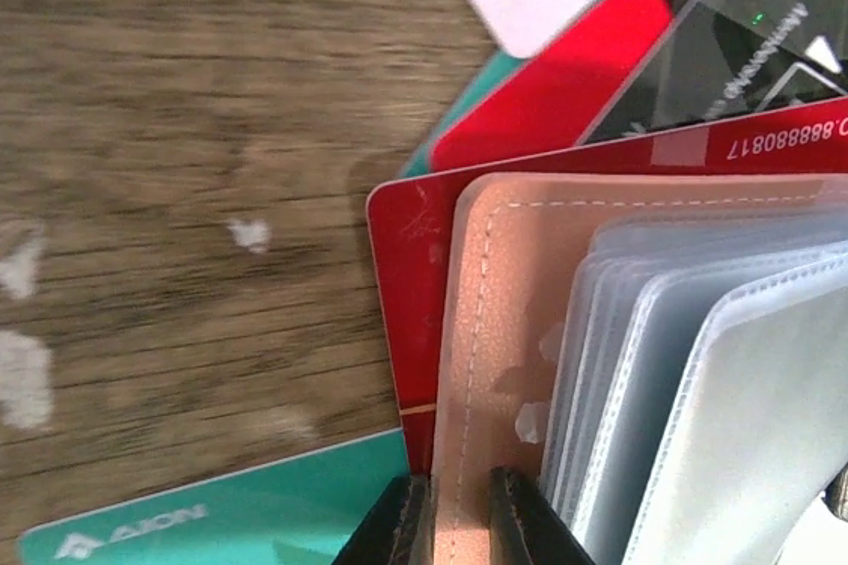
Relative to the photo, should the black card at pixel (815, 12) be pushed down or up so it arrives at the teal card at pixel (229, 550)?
down
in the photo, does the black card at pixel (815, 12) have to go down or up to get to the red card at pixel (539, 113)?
down
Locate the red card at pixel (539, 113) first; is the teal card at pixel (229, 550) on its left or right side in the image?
left
